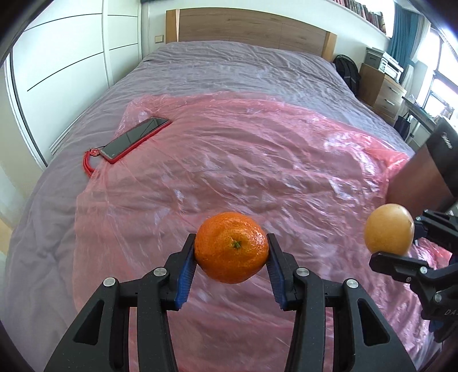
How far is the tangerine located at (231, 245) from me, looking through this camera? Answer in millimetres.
Roughly 85 mm
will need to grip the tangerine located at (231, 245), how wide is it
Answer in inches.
Roughly 1.6 in
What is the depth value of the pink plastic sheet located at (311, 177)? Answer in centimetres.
Roughly 24.9 cm
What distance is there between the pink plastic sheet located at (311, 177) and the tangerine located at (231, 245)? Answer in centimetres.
Roughly 21.1 cm
